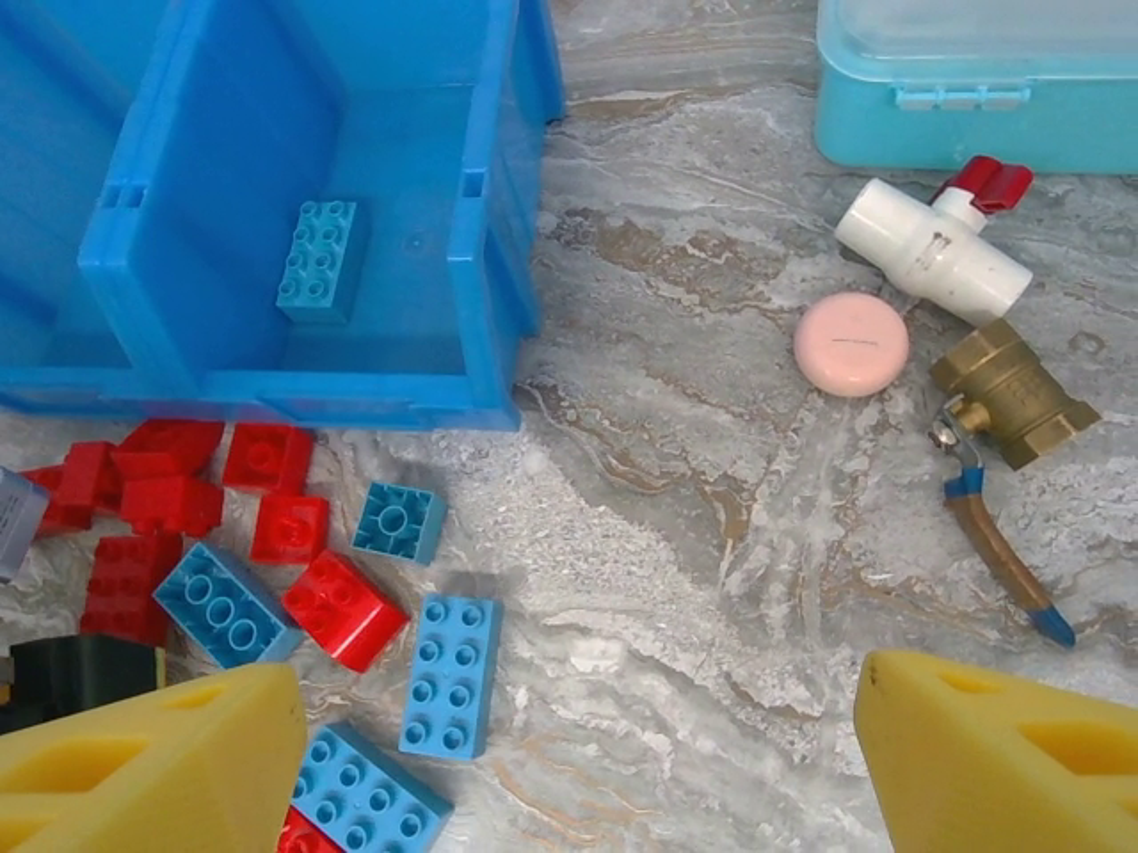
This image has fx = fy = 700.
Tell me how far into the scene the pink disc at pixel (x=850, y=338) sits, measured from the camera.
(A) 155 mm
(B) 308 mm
B
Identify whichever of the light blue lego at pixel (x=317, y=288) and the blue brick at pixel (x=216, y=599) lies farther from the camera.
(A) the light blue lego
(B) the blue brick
A
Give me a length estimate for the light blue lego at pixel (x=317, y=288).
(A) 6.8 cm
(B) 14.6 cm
A
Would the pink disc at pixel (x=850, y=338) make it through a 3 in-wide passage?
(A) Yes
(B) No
A
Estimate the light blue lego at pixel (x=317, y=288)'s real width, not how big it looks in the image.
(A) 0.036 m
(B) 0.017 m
A
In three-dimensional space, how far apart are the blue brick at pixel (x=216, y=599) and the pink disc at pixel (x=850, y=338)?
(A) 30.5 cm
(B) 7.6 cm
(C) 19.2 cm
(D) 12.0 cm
A
